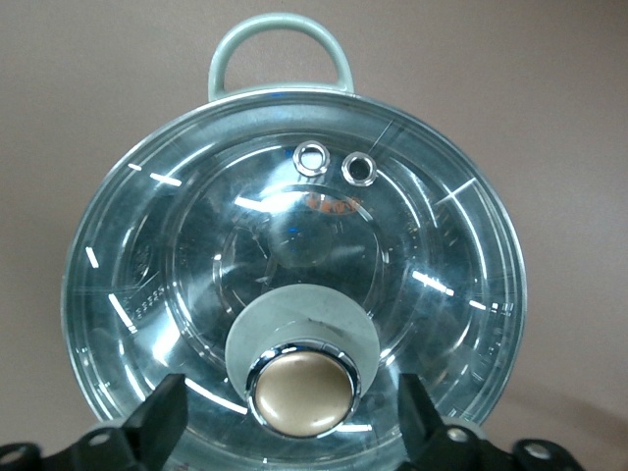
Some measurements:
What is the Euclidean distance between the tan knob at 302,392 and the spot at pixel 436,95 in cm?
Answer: 26.1 cm
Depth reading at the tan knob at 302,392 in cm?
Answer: 14.3 cm
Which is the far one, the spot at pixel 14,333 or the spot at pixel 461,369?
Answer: The spot at pixel 14,333
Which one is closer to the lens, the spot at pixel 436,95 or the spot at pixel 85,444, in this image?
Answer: The spot at pixel 85,444
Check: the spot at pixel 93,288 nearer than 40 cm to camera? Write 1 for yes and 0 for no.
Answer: 1
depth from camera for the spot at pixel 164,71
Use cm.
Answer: 28.8 cm
